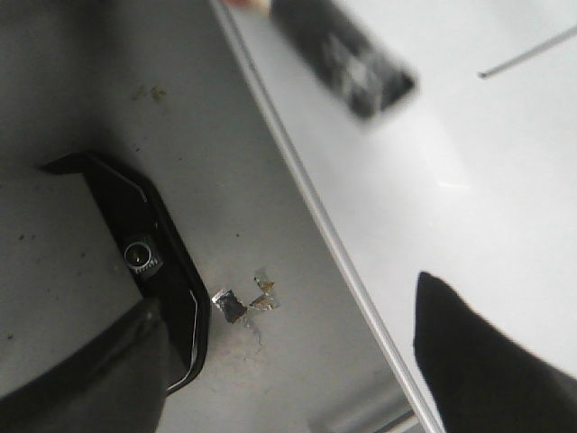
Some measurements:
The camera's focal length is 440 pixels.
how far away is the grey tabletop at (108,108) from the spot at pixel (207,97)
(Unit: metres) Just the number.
0.237
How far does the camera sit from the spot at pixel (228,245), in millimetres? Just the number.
1059
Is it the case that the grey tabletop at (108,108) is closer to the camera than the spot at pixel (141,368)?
nope
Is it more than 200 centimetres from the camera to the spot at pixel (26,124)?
nope
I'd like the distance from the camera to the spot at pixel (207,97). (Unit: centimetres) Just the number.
109.7
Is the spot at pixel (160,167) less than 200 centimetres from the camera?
yep
